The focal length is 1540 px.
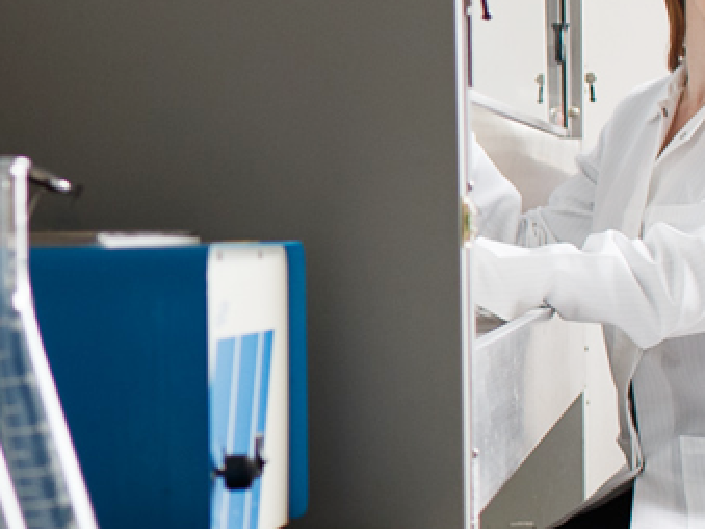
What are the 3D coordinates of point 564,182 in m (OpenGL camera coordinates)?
(0.35, 0.14, -2.56)

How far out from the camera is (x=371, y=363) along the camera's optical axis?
1.17m

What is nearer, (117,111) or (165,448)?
(165,448)

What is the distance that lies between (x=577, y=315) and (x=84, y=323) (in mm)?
888

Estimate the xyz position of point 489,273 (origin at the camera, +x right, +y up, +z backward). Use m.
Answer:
(0.14, -0.01, -1.62)

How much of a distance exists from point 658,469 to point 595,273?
359mm

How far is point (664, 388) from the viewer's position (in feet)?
6.45

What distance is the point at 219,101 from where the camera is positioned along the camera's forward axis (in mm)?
1176

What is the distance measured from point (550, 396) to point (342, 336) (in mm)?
879

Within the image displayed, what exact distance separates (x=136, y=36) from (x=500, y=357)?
0.51m

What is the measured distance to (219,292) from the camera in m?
0.95

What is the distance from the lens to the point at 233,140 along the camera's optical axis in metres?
1.17

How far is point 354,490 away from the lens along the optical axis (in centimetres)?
118

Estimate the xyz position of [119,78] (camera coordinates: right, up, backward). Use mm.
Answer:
(-181, 145, -1188)

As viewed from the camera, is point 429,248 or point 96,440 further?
point 429,248

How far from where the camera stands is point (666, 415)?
1.97 meters

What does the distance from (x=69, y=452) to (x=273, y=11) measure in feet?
1.59

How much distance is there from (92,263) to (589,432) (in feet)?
7.02

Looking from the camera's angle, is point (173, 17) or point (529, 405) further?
point (529, 405)

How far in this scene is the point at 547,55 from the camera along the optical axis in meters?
2.41

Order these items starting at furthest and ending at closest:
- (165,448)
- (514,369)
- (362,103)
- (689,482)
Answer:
(689,482), (514,369), (362,103), (165,448)

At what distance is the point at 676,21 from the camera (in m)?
2.34

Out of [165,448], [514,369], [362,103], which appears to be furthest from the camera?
[514,369]
